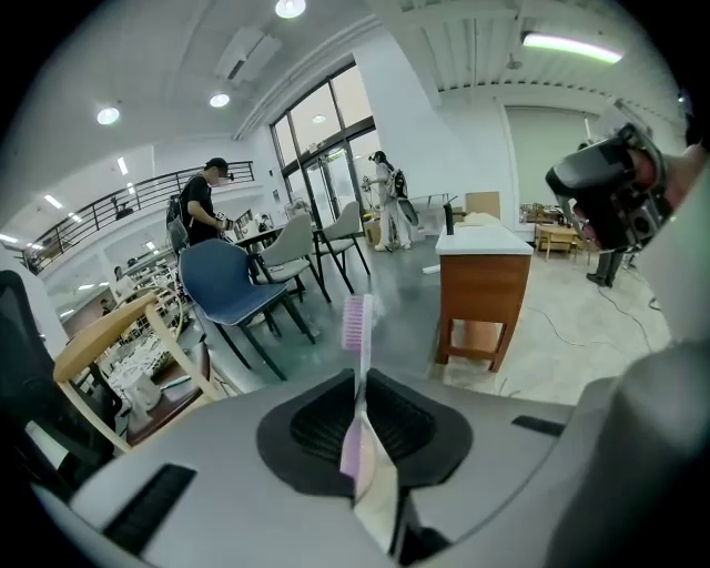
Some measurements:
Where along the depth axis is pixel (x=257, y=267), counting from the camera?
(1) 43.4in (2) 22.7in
(1) 43.4in
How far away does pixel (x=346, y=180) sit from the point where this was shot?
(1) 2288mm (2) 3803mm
(2) 3803mm
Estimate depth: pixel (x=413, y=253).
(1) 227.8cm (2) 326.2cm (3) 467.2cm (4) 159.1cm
(1) 227.8cm
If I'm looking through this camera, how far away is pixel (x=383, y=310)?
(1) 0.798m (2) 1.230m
(2) 1.230m
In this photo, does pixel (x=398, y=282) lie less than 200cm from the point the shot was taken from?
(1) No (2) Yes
(2) Yes
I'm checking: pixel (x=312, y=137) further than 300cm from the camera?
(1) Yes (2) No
(1) Yes
